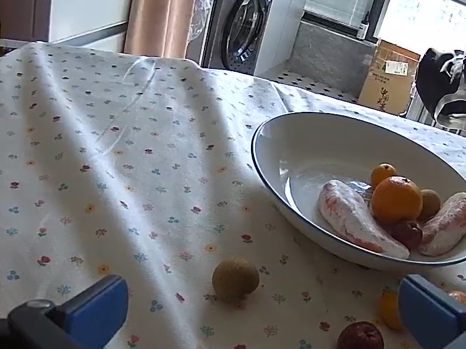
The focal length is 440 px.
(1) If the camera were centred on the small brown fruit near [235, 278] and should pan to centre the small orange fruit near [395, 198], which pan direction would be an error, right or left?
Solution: left
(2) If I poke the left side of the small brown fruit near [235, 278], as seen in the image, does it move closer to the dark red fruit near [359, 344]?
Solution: yes
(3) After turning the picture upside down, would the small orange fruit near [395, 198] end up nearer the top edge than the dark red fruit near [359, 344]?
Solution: no
